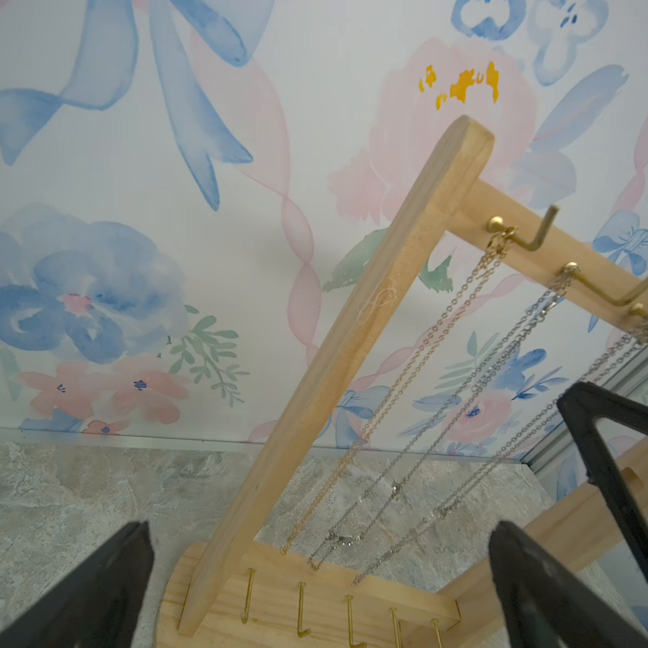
The TCP reaches the hook at pixel [496, 225] after a tool-frame translation of 69 mm right, 58 mm up and 82 mm forward.
